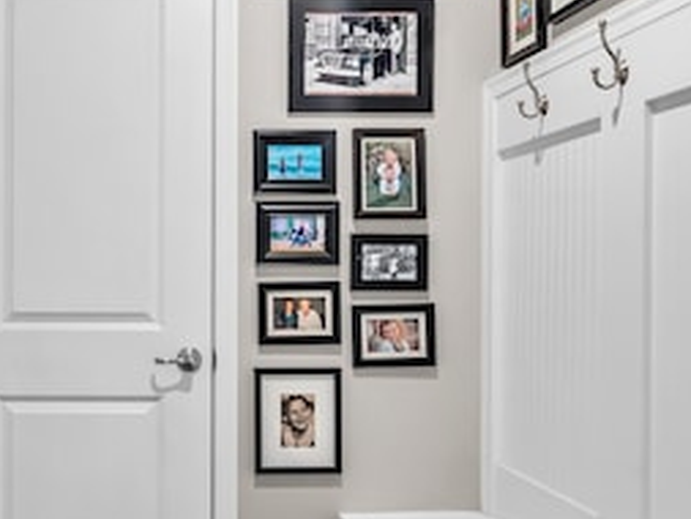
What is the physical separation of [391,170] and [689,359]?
107 cm

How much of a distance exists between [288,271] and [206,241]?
23cm

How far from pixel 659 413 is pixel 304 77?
1252 millimetres

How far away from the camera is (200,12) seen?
249 cm

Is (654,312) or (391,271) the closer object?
(654,312)

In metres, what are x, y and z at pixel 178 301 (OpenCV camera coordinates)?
(-0.44, 0.11, 2.47)

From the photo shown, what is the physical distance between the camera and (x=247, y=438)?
251cm

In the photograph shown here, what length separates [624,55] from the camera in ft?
6.29

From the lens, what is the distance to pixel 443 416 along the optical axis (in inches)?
104

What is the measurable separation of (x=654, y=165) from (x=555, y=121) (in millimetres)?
416

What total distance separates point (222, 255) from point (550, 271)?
80 cm

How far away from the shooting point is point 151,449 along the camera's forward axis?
2448mm

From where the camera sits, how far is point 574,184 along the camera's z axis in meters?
2.13

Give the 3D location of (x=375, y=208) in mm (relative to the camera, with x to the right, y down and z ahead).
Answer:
(66, -133, 2589)

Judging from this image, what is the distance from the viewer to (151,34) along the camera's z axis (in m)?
2.45

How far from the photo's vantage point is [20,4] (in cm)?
238

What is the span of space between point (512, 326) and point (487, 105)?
1.93 feet

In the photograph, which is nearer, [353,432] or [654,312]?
[654,312]

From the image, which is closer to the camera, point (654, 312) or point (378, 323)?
point (654, 312)

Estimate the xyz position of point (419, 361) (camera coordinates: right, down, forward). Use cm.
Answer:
(18, 28, 262)

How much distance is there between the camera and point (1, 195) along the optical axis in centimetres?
235
